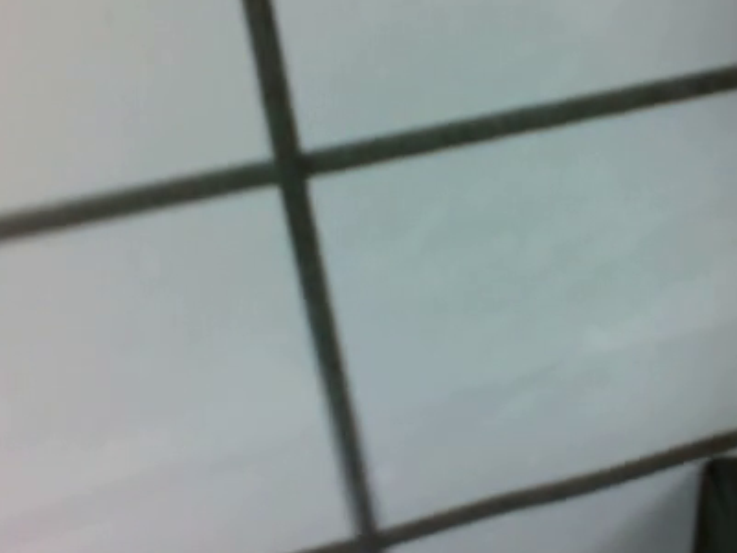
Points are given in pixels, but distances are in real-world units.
Work out how far the spot at pixel (476,349) is from the spot at pixel (669,245). A rough figure will do.
=> They're about 2 centimetres apart.
How much distance separates the camera from the spot at pixel (476,349)? A rough figure will do.
=> Estimated at 10 centimetres.
Estimate depth: the spot at pixel (487,153). A rough figure will do.
=> 10 centimetres.
